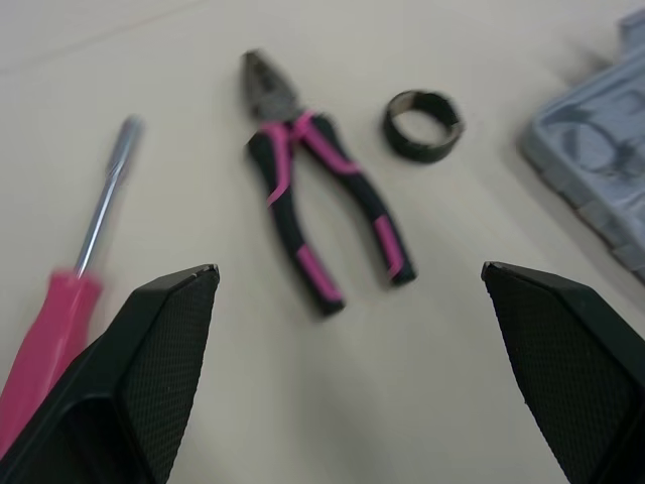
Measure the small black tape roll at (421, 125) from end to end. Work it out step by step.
Physical size ≈ 4.1 cm
Edges: (387, 105), (454, 144)
Size in pixels = √((454 - 387)² + (144 - 105)²) = 78 px
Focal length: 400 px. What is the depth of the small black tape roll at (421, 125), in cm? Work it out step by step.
Depth = focal length · physical size / size in pixels = 400 · 4.1 / 78 = 21.0 cm
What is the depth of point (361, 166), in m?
0.21
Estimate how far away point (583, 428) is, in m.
0.07
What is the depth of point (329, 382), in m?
0.17
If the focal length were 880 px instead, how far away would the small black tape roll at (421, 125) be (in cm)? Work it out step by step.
Depth = focal length · physical size / size in pixels = 880 · 4.1 / 78 = 46.3 cm
